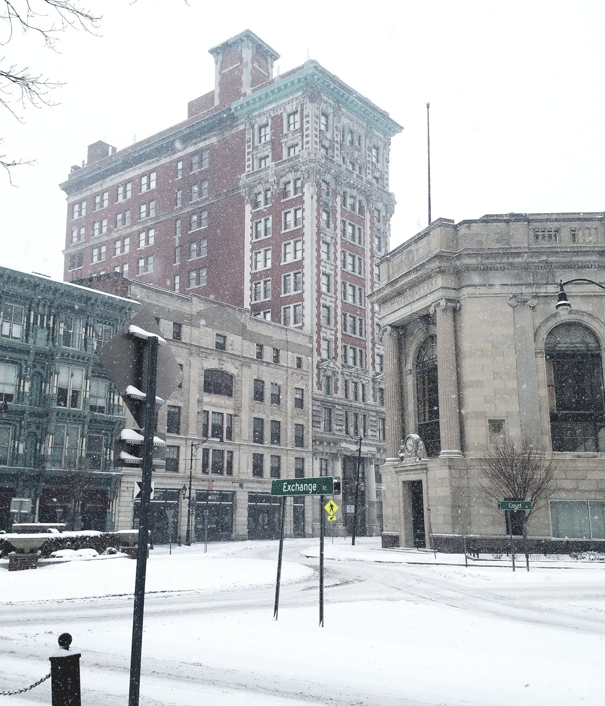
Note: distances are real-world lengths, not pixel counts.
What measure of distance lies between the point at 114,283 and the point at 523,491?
112ft

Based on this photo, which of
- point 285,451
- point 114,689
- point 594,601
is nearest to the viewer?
point 114,689

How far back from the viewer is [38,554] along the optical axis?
26.7 meters

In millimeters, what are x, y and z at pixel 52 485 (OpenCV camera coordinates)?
(-16378, 8667, 47625)

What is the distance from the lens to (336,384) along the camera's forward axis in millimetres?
74188

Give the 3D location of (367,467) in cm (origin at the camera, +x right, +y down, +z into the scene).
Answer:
(682, 1199, 7631)

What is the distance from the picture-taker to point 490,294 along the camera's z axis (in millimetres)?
45250

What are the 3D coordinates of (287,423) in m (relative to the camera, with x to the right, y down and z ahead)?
(-1.47, 6.73, 69.06)

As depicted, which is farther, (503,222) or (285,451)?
(285,451)

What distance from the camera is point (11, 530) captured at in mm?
44531

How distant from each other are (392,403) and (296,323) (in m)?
23.3

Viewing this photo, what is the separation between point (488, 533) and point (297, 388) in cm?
3120

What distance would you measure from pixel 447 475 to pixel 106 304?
27.1m

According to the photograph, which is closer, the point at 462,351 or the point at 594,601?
the point at 594,601

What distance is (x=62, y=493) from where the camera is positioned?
1906 inches

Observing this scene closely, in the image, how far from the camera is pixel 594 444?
43.7 metres

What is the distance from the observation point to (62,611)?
1744cm

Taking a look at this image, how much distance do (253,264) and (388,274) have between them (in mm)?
27176

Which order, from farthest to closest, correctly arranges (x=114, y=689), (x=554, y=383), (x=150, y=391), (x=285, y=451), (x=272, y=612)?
(x=285, y=451) > (x=554, y=383) > (x=272, y=612) > (x=114, y=689) > (x=150, y=391)

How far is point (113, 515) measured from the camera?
5103 cm

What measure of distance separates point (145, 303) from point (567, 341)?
101 feet

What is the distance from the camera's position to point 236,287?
78562 millimetres

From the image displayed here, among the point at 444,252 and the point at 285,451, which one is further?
the point at 285,451
